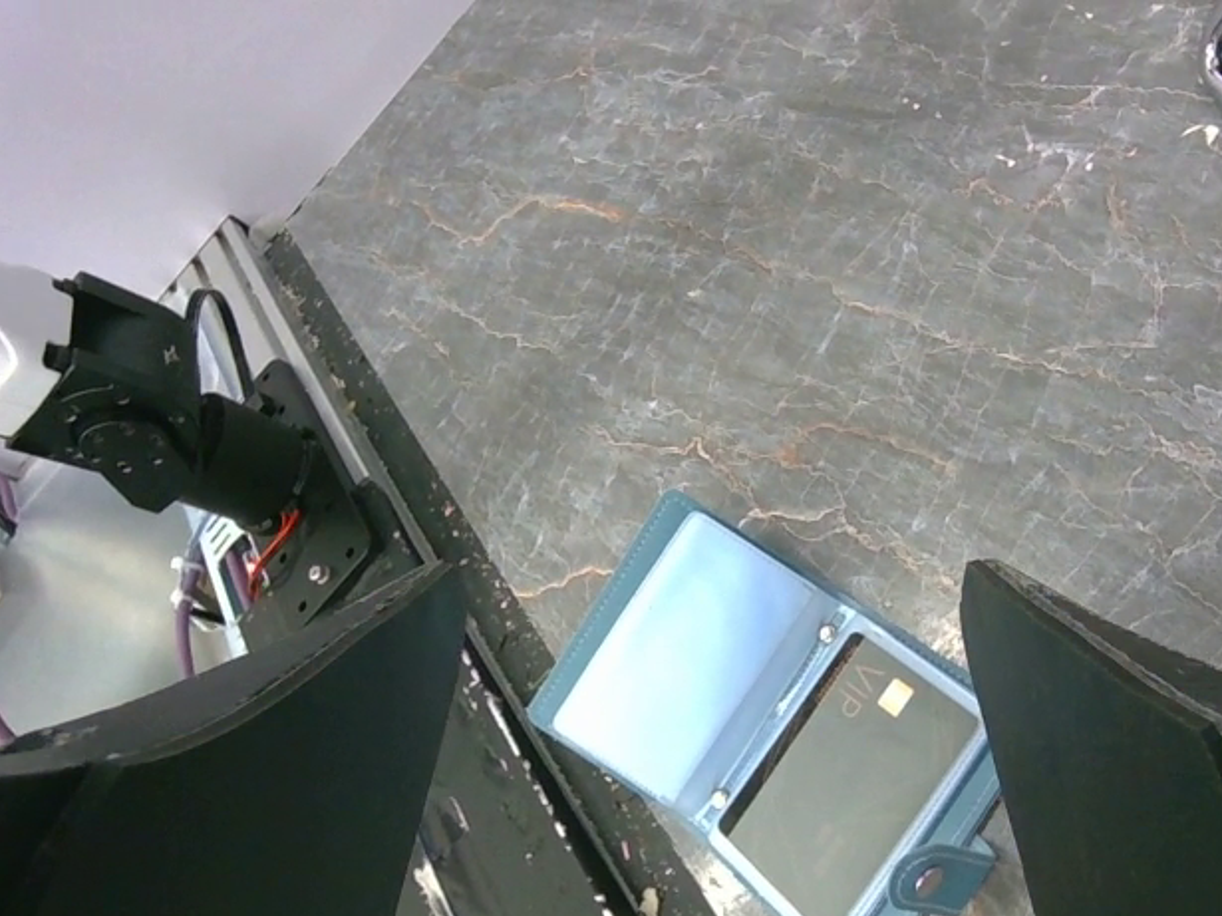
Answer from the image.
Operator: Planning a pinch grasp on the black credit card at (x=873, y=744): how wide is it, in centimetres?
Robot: Approx. 5.1 centimetres
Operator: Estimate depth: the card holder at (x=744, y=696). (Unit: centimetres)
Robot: Approx. 31.0 centimetres
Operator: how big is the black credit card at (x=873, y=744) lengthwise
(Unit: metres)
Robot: Approx. 0.085 metres
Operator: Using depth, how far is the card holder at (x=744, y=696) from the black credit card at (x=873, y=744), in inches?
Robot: Approx. 2.0 inches
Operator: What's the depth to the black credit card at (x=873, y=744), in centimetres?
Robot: Approx. 28.6 centimetres
